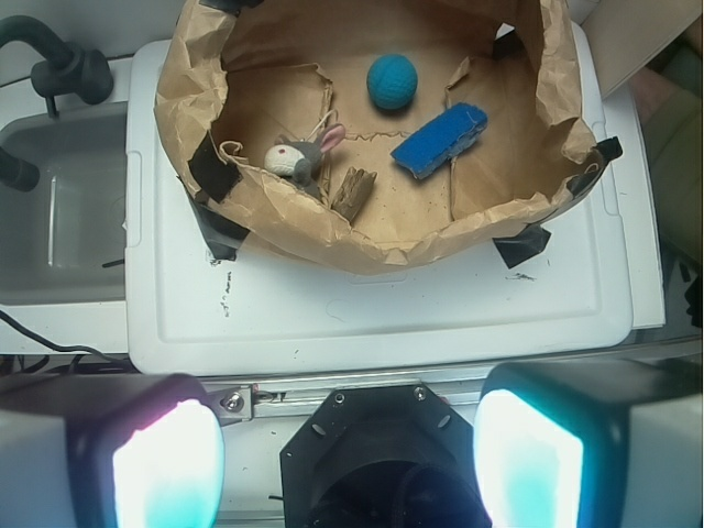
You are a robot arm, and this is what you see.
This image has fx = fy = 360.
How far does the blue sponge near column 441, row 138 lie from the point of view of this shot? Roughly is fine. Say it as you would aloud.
Twenty-seven centimetres.

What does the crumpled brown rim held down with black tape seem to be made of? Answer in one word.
Paper

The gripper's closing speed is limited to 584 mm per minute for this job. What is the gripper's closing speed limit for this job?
584 mm per minute

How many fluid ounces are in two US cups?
16 fluid ounces

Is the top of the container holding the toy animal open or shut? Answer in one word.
Open

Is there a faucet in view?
Yes, there is a dark faucet at the left by the sink.

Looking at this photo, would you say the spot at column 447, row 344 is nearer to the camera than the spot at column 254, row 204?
No.

